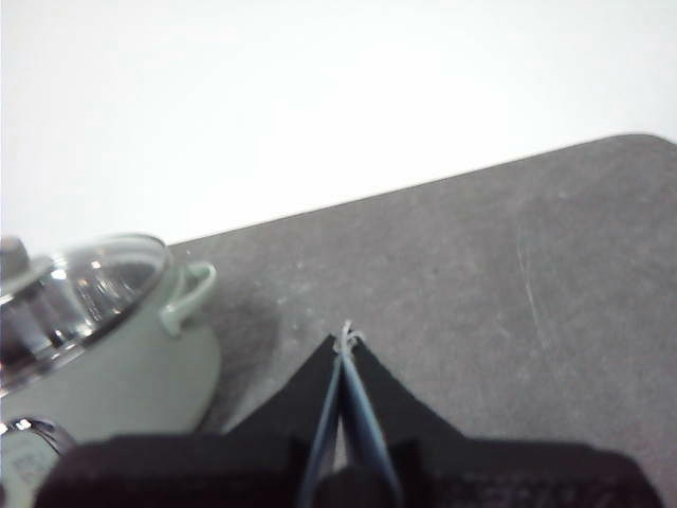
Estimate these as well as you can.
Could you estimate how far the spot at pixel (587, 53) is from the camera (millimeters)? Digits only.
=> 684
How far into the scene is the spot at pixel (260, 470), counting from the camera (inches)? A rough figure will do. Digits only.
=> 2
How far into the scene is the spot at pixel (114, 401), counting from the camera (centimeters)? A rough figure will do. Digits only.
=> 32
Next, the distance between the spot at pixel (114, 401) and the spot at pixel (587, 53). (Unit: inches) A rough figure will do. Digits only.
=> 29
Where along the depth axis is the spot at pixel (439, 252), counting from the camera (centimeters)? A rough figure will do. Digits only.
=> 57
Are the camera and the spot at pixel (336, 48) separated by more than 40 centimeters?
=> Yes
